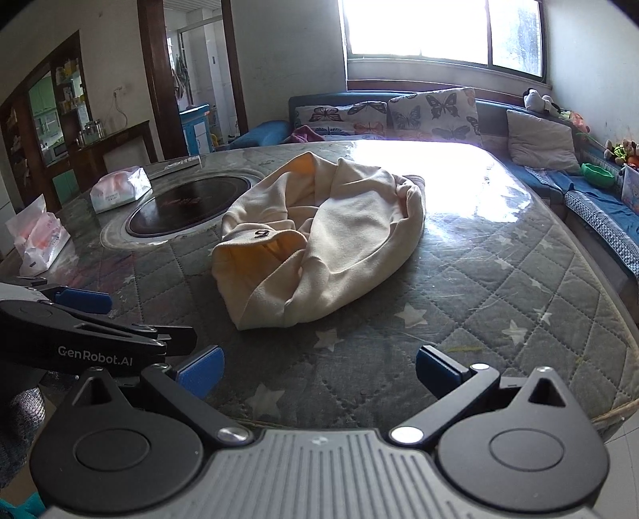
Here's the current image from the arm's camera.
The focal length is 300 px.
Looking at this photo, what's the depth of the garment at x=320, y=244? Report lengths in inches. about 9.3 inches
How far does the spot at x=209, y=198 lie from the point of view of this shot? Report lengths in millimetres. about 501 millimetres
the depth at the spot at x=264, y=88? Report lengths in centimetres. about 185.3 centimetres
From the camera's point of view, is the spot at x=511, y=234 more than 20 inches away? no
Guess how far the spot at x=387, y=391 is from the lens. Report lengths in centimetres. about 18.8 centimetres
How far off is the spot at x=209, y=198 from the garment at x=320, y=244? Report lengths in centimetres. about 35.2 centimetres
